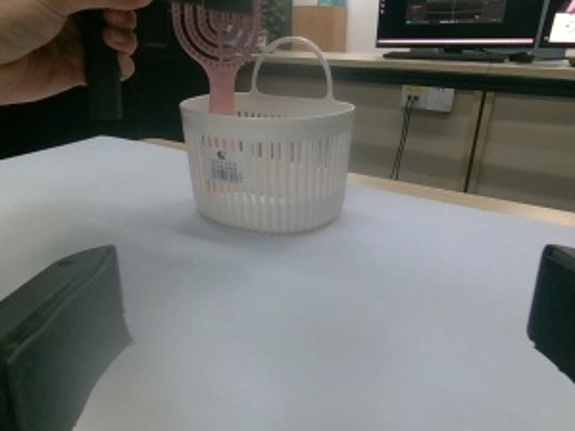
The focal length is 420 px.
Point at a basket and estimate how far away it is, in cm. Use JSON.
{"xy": [270, 152], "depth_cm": 32.6}
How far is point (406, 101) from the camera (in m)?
1.434
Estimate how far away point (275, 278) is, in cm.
30.3
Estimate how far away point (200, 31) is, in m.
0.342
